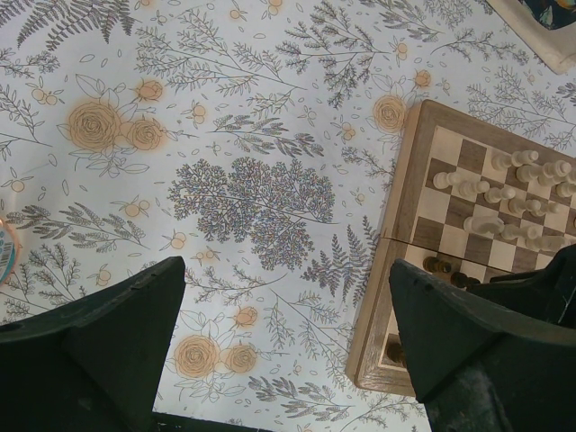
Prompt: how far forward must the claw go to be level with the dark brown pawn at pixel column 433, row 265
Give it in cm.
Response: 10.5 cm

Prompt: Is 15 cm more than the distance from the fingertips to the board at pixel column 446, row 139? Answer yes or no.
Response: no

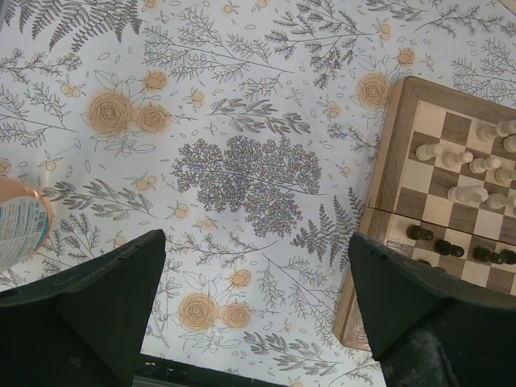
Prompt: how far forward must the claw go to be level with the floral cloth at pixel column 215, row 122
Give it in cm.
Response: 18.6 cm

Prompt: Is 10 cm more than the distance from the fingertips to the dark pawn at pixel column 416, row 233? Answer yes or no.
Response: no

